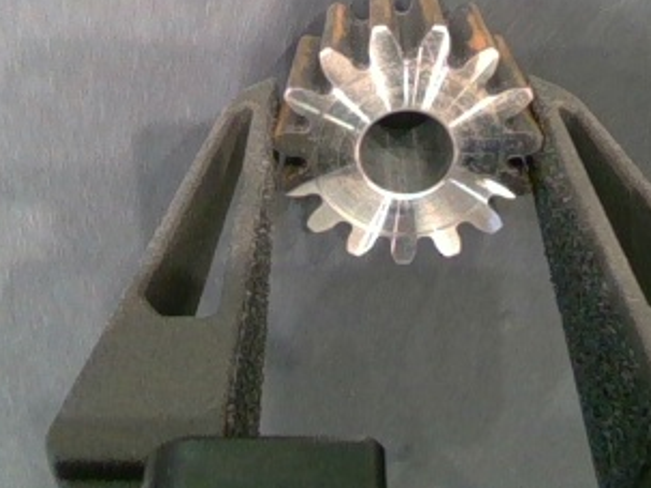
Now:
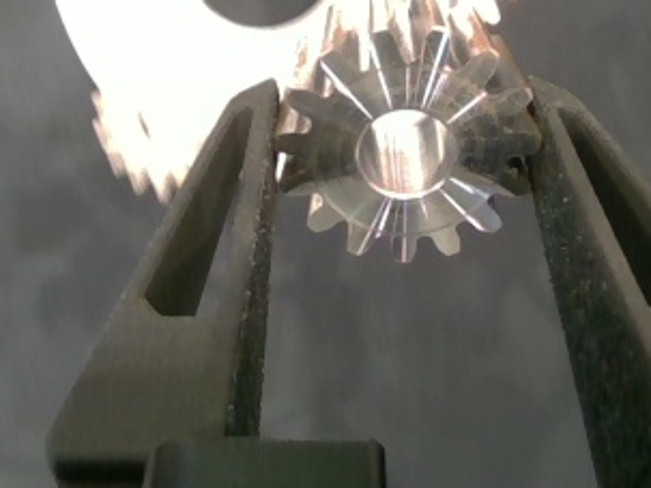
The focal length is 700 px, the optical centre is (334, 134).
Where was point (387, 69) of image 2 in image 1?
moved
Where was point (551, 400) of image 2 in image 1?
hidden
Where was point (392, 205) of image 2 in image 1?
moved
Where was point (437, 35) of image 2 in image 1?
moved
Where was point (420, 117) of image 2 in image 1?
moved
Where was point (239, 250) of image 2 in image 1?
on the gripper
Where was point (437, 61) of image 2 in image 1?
moved
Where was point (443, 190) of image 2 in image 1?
moved
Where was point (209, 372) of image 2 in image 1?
on the gripper
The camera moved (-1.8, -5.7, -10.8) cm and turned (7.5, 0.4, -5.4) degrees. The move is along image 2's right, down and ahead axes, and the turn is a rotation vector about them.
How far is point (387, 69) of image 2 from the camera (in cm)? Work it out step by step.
Same point in image 1: it moved, so can't triangulate
Depth by eye ≈ 10.5 cm
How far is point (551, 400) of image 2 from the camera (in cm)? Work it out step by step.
Same point in image 1: hidden, so can't triangulate
Depth by eye ≈ 24.9 cm
